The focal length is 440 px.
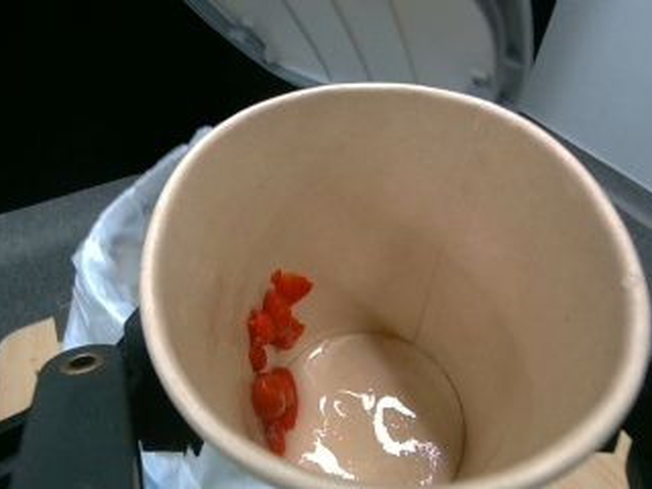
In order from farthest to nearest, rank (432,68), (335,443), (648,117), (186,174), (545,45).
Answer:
1. (545,45)
2. (648,117)
3. (432,68)
4. (335,443)
5. (186,174)

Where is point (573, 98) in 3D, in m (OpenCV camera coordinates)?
(0.853, -0.501, 1.516)

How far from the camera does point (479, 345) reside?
0.454 ft

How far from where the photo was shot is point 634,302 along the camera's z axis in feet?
0.225

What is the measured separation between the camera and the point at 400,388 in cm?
16.4

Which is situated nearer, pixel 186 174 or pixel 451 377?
pixel 186 174

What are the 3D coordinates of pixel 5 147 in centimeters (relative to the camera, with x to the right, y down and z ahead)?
(-81.3, -24.5, 111.1)

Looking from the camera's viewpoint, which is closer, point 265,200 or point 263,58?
point 265,200

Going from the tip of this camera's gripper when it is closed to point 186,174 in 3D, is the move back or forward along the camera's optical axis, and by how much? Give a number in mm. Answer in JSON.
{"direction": "back", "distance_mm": 31}

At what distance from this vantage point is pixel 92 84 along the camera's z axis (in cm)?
108.9

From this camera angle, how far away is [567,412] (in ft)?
0.238

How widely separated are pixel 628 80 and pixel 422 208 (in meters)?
1.569

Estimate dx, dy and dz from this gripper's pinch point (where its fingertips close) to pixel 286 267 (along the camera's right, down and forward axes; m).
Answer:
(-0.021, 0.001, 0.031)

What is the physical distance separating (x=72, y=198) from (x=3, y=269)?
322 millimetres

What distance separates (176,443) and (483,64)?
0.660ft

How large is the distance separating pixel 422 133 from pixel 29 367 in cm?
50.6

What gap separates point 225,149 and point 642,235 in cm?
162.6

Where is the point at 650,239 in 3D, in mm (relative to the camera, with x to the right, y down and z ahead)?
(1003, -15, 1358)

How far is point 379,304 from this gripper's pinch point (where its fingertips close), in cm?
6.1

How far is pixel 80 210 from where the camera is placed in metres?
1.515

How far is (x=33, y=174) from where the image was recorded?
47.07 inches

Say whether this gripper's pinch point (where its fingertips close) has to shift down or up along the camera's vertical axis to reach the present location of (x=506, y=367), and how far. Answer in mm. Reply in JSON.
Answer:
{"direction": "down", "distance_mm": 26}

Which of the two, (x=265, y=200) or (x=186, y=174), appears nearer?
(x=186, y=174)

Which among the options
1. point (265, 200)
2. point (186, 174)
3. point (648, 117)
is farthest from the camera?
point (648, 117)

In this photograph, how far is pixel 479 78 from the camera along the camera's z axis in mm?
212

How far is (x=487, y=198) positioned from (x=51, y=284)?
58.97 inches

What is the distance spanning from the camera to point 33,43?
970mm
